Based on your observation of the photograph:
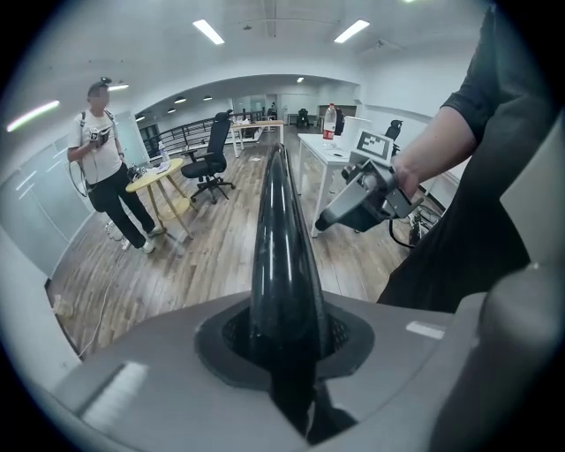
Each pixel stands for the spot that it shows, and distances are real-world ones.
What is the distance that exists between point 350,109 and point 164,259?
6.506 m

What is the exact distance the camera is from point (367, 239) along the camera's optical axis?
1209mm

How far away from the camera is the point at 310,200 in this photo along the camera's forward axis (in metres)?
1.692

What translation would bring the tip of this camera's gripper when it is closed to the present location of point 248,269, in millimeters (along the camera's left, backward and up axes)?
(272, -932, -328)

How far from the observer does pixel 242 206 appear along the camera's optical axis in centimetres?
162.7

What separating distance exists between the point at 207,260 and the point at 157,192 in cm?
221.1

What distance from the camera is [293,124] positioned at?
19.129ft

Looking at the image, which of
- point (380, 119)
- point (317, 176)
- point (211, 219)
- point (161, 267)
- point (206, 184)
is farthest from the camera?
point (380, 119)

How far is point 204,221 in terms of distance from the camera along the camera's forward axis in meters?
1.446

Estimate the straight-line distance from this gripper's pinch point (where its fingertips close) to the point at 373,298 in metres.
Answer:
1.139

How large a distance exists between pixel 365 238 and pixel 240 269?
4.042ft

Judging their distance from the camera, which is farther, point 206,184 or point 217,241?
point 206,184

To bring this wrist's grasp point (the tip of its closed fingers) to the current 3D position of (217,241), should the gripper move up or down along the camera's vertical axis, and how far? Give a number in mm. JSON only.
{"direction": "down", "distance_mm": 127}

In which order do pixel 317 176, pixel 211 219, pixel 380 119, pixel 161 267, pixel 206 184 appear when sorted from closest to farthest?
1. pixel 161 267
2. pixel 211 219
3. pixel 206 184
4. pixel 317 176
5. pixel 380 119

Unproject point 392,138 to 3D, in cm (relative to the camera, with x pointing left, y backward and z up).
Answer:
(-180.2, -155.4, 137.8)

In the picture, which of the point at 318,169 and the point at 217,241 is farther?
the point at 318,169

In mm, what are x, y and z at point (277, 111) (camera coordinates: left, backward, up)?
(145, -5177, 5248)

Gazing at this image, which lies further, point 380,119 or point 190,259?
point 380,119

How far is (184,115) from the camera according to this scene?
12.324 ft

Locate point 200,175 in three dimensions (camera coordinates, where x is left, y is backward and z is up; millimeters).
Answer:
(1002, -1474, 604)

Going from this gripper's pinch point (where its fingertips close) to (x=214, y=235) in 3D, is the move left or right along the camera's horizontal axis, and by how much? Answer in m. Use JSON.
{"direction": "left", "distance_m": 0.689}

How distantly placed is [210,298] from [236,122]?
331.1 centimetres

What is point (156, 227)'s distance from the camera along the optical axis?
1295 mm

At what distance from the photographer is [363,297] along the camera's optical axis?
84.0cm

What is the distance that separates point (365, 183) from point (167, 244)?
68.31 inches

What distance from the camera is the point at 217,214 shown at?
1.515 meters

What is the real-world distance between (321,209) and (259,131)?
5.449 metres
